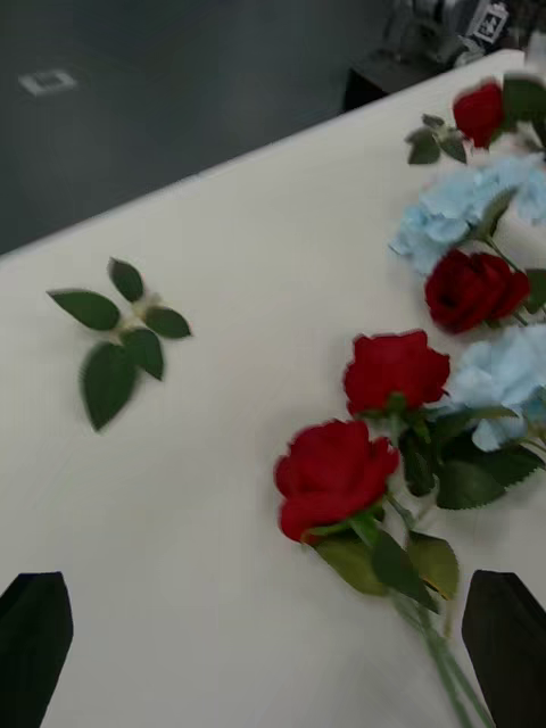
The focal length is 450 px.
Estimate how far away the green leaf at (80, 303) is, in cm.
36.0
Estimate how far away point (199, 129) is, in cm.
218.3
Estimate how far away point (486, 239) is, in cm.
48.1
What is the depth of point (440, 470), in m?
0.319
